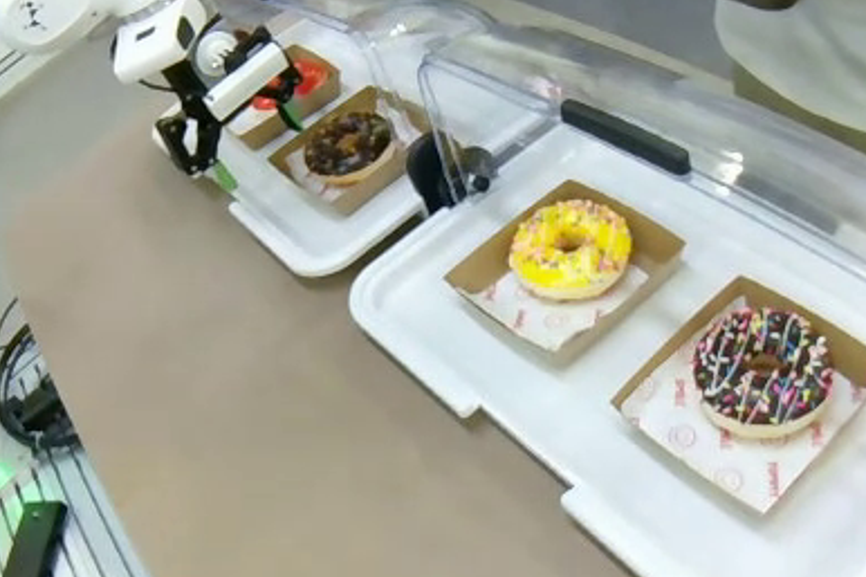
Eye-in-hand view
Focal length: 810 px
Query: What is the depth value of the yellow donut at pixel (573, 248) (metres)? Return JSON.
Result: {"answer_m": 0.625}
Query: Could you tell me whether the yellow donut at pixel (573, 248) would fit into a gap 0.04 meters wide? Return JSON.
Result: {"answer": false}
